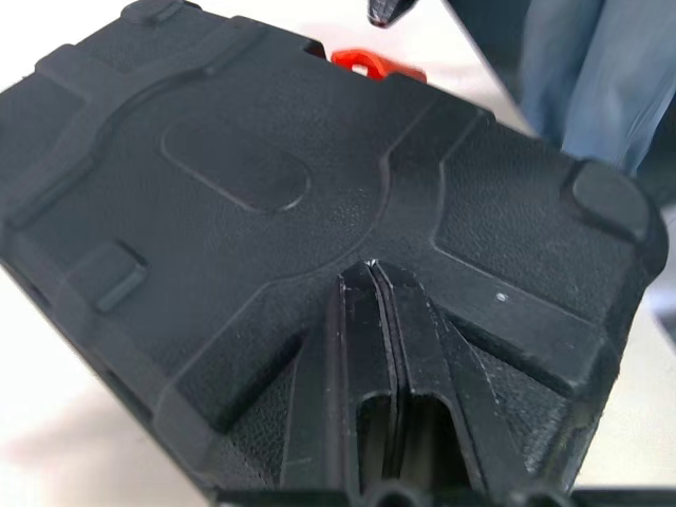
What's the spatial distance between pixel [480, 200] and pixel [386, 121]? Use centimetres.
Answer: 4.0
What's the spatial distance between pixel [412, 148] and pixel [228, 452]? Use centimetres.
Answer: 9.4
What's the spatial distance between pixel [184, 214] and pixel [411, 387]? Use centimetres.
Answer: 8.5
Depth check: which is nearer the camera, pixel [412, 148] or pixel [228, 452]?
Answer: pixel [228, 452]
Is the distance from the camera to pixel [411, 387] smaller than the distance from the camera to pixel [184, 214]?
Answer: Yes.
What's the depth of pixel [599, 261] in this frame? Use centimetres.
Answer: 10.3
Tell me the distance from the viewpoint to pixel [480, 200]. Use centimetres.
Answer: 11.4
